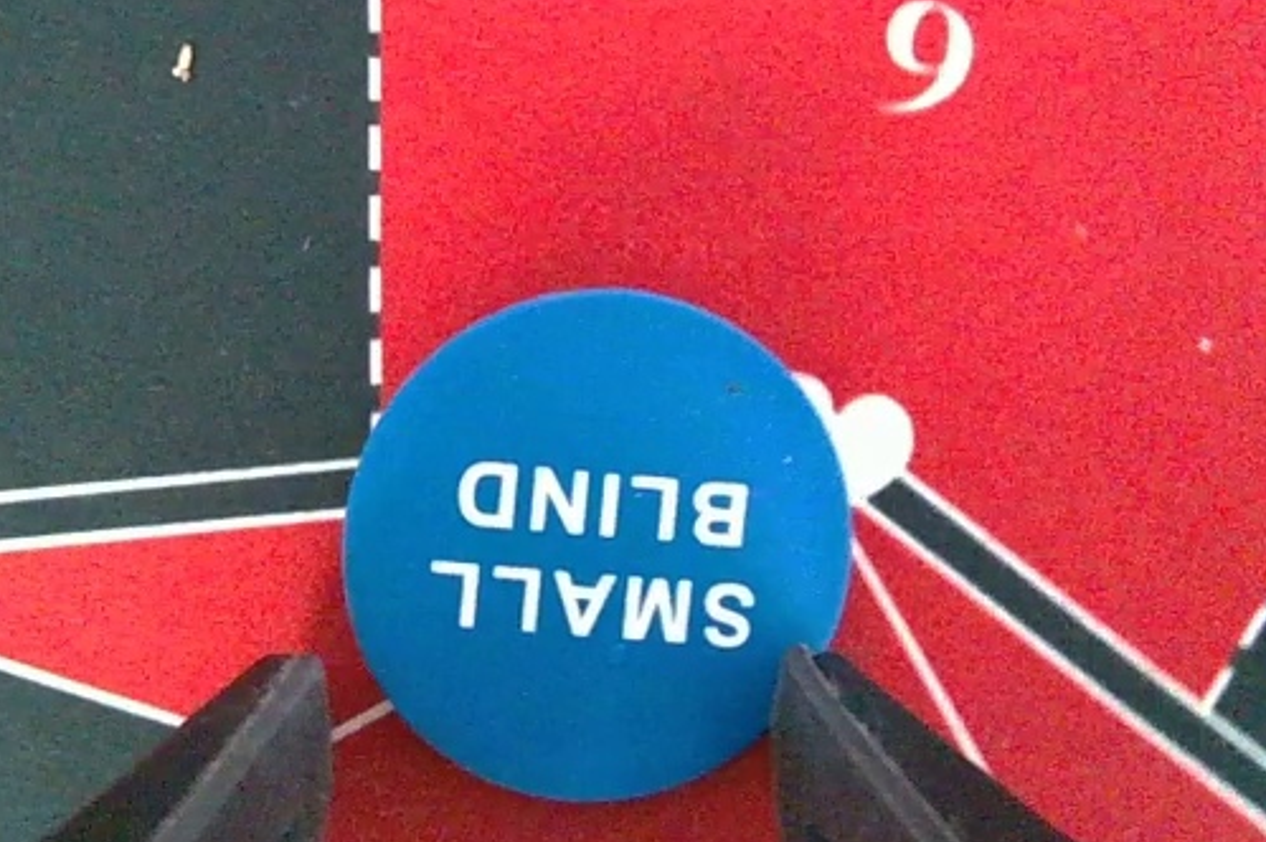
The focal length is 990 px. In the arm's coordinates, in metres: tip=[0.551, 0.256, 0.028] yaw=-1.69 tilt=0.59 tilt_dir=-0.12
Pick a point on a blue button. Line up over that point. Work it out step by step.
Blue button: pixel (597, 508)
Where the gripper would land: (549, 712)
Gap right in the image ≈ 0.005 m
Gap up in the image ≈ 0.020 m
Image right, in the arm's axes = (cos(yaw), sin(yaw)) = (cos(-1.69), sin(-1.69)) = (-0.119, -0.993)
Image up, in the arm's axes = (-sin(yaw), cos(yaw)) = (0.993, -0.119)
Move = gap right * image right + gap up * image up = 0.005 * (-0.119, -0.993) + 0.020 * (0.993, -0.119) = (0.019, -0.007) m
Goal = tip + move = (0.551, 0.256) + (0.019, -0.007) = (0.570, 0.249) m
Distance to move = sqrt(0.019^2 + (-0.007)^2) = 0.02025 m
Lined up to begin with (within 0.02 m)? 0.02025 >= 0.02, so no
